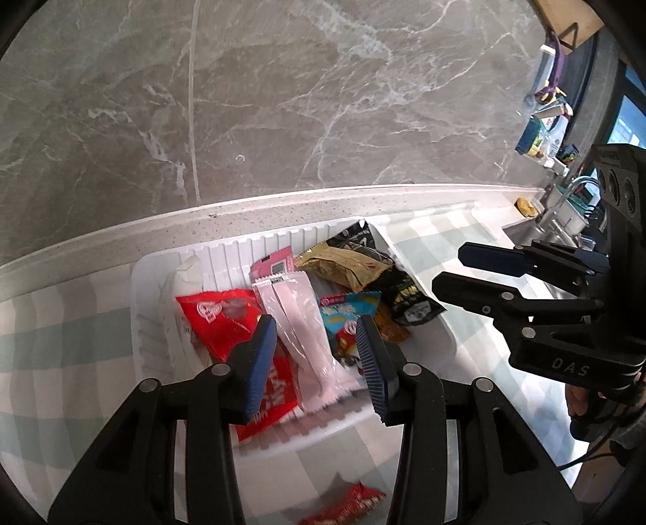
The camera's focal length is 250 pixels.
Relative to the camera, the spot at pixel (522, 293) sits at a depth of 0.39 m.
The estimated depth of the spot at pixel (258, 80) from the camera is 0.18 m.
The image puts the spot at pixel (329, 233) at a depth of 0.34 m.
Between the spot at pixel (162, 156) and the spot at pixel (294, 134), the lens is nearest to the spot at pixel (162, 156).
